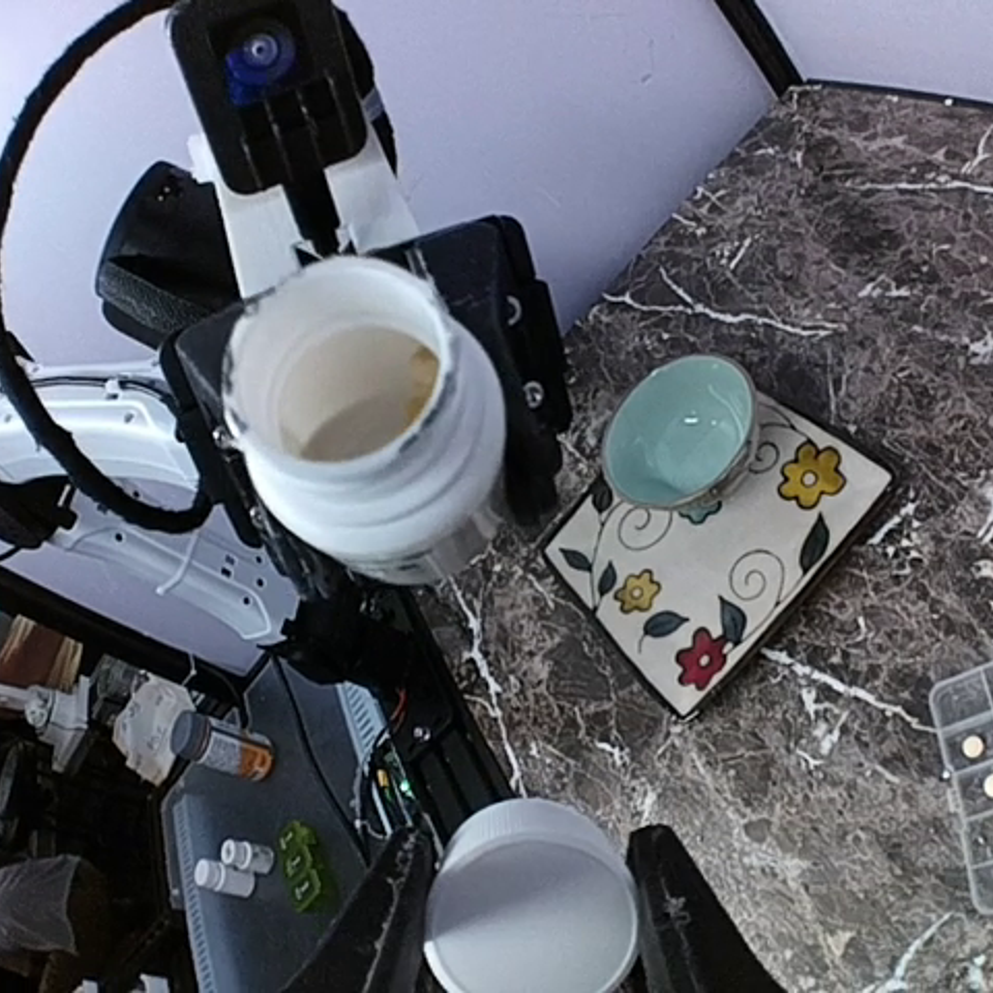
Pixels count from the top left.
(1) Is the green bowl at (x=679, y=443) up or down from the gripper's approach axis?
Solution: down
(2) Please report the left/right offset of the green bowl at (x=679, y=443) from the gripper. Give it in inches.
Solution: 4.1 in right
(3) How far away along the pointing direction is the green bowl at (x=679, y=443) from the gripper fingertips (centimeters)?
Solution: 40.4 cm
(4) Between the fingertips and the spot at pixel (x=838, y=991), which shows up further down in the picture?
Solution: the spot at pixel (x=838, y=991)
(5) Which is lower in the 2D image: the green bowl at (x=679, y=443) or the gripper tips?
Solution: the gripper tips
